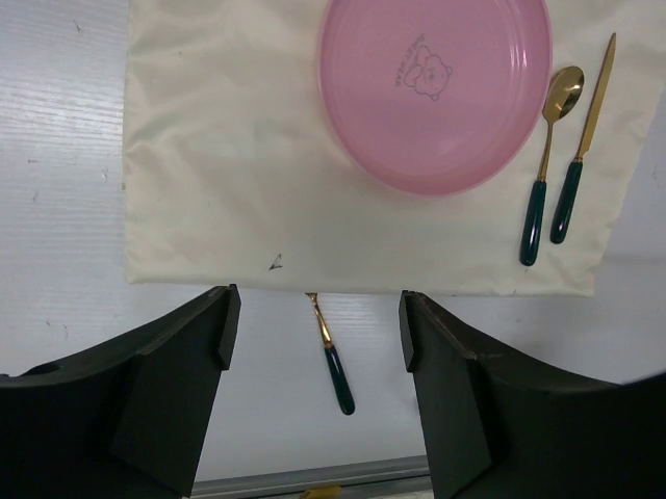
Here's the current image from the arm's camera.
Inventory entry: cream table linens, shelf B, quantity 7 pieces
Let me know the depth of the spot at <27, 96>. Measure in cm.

27.0 cm

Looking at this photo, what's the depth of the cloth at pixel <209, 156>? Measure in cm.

30.6 cm

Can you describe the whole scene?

A cream cloth lies on a pale table with a pink plate on it, and a gold spoon and knife with dark green handles sit to the right of the plate. Another utensil with a dark green handle lies below the cloth, partly hidden at its top end. Two black gripper fingers reach in from the bottom corners.

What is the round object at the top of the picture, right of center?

It is a pink plate with a bear design on it.

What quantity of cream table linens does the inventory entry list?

The entry lists 7 pieces.

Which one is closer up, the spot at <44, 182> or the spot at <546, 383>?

the spot at <546, 383>

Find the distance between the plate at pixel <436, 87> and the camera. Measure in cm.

33.6 cm

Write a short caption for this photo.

A robot gripper reaches toward a table with a partly laid place setting.

